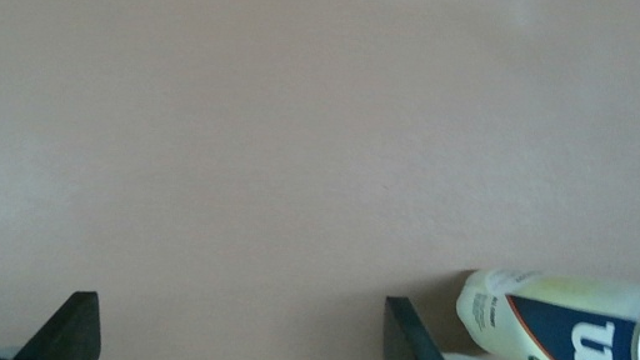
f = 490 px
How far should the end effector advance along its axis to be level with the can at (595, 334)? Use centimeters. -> Around 9.9 centimeters.
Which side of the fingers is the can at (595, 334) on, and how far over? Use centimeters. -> Right by 19.0 centimeters.
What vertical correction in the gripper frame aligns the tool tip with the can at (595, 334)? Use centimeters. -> Down by 5.5 centimeters.
